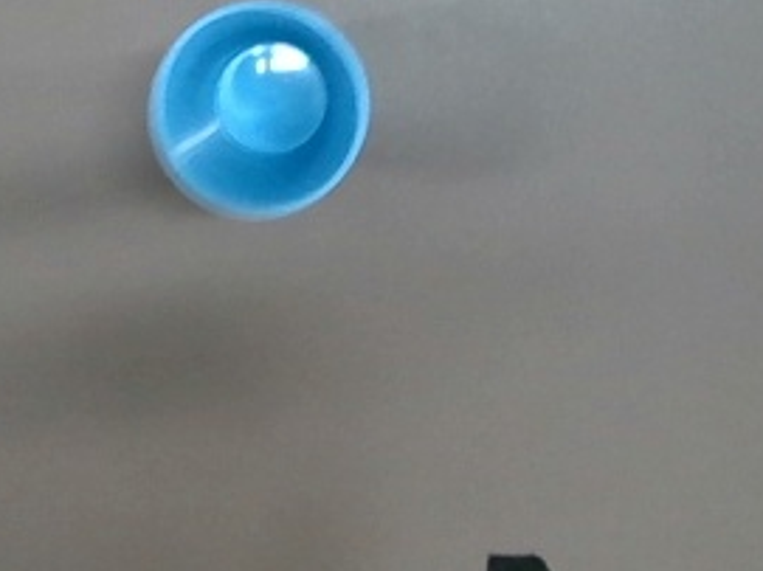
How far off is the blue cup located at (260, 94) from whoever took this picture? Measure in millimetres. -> 500 millimetres
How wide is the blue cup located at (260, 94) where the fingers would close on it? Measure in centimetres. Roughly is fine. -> 9 centimetres
